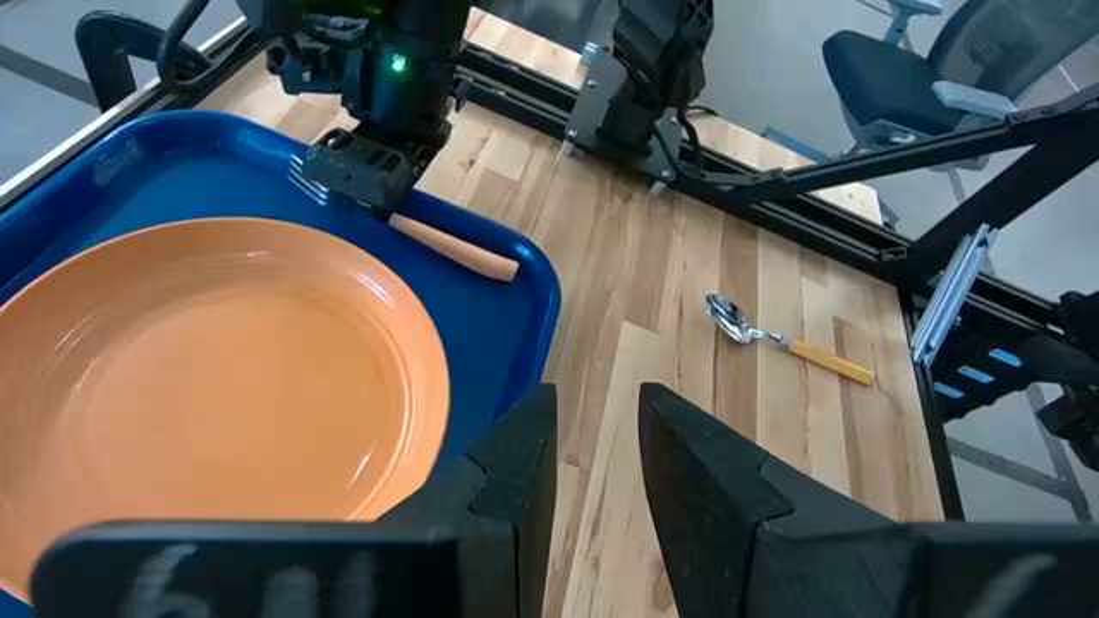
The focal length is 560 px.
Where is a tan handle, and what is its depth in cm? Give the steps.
Location: (490, 265)
Endpoints: (391, 224), (513, 274)
Size in pixels = sqrt((513 - 391)^2 + (274 - 224)^2) = 132 px
True size ≈ 11.1 cm
Depth = focal length * true size / size in pixels = 560 * 11.1 / 132 = 47.1 cm
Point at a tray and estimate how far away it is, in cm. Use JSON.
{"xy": [189, 163], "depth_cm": 44.1}
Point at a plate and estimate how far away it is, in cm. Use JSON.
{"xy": [227, 383], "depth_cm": 34.8}
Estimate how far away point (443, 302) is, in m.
0.443
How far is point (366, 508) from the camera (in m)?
0.320
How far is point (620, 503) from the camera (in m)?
0.394
